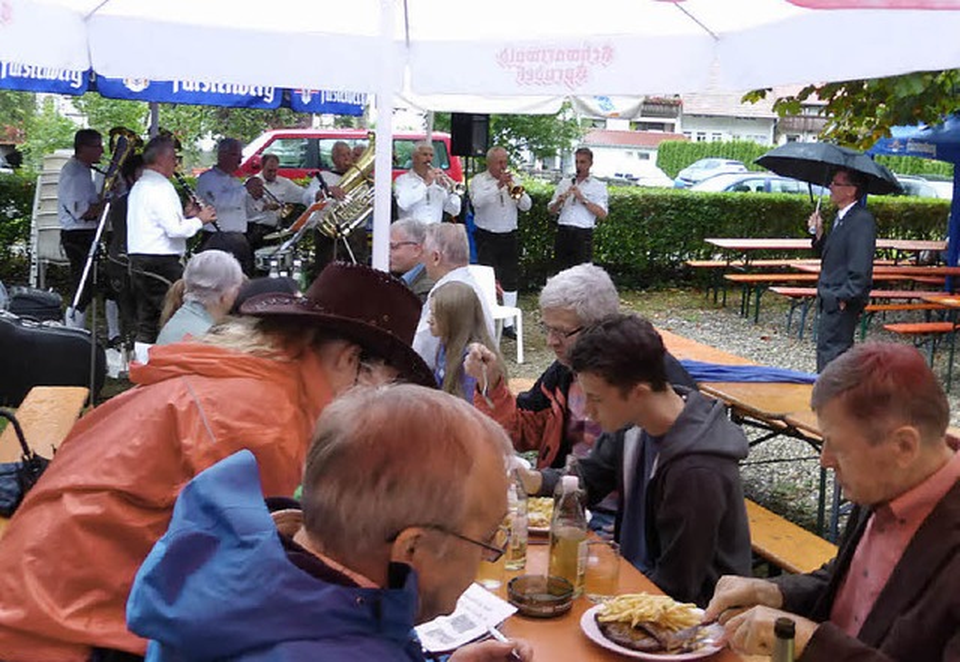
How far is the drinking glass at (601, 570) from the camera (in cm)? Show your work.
Edge pixels: (603, 541), (599, 600)
Actual size ≈ 15.7 cm
Size in pixels = √((603 - 599)² + (600 - 541)²) = 59 px
Focal length ≈ 1000 px
Distance from the camera = focal length × actual size / size in pixels = 1000 × 15.7 / 59 = 266.1 cm
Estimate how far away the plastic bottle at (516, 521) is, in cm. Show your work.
Edge pixels: (515, 471), (512, 571)
Actual size ≈ 28.1 cm
Size in pixels = √((515 - 512)² + (571 - 471)²) = 100 px
Distance from the camera = focal length × actual size / size in pixels = 1000 × 28.1 / 100 = 281.0 cm
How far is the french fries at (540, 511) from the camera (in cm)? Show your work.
Edge pixels: (540, 497), (540, 529)
Actual size ≈ 10.3 cm
Size in pixels = 529 - 497 = 32 px
Distance from the camera = focal length × actual size / size in pixels = 1000 × 10.3 / 32 = 321.9 cm
